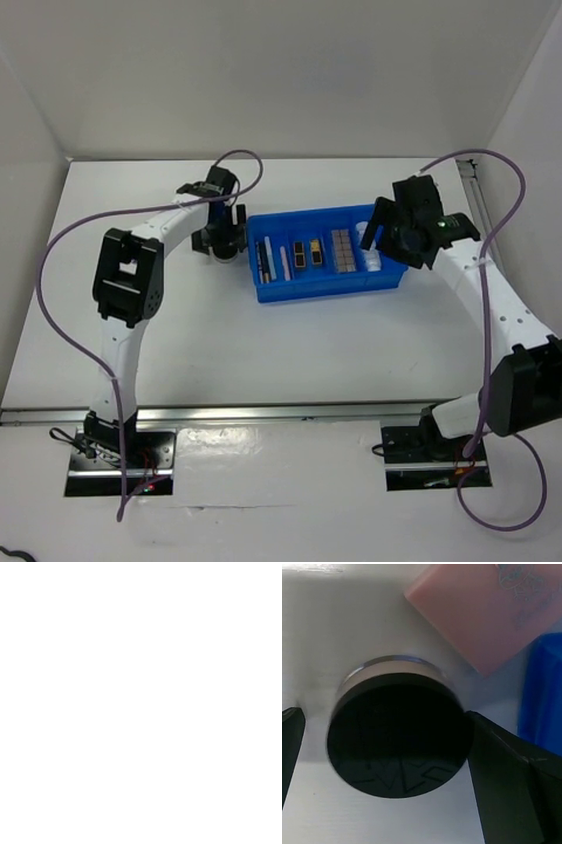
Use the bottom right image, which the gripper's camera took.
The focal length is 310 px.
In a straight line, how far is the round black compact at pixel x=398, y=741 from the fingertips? Around 0.021 metres.
